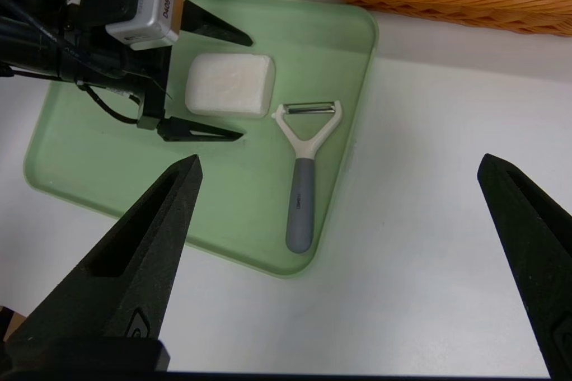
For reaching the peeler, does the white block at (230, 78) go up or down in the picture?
Down.

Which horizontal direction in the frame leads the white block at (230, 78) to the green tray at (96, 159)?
Left.

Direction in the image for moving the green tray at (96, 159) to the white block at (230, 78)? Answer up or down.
Up.

